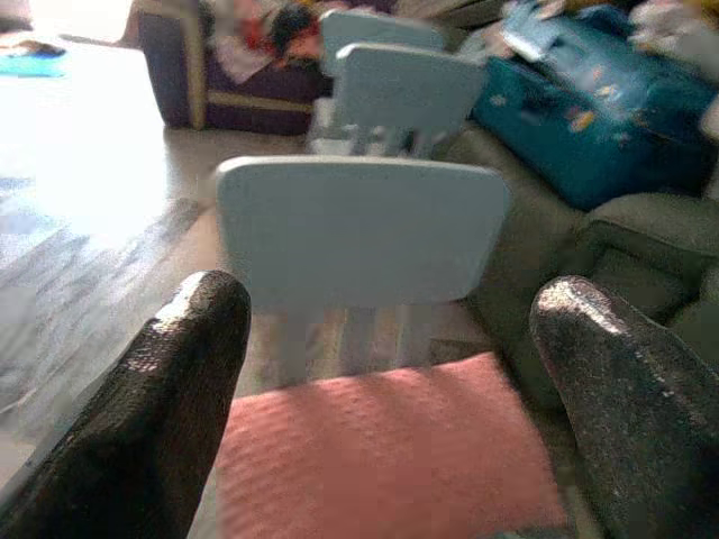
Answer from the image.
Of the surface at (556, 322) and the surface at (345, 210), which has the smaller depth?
surface at (556, 322)
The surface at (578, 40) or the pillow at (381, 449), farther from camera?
surface at (578, 40)
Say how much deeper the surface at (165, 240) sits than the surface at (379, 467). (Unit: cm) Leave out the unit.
83.5
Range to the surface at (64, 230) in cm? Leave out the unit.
130.8
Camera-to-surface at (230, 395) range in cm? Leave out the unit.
9.5
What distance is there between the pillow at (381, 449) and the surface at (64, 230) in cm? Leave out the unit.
121.3
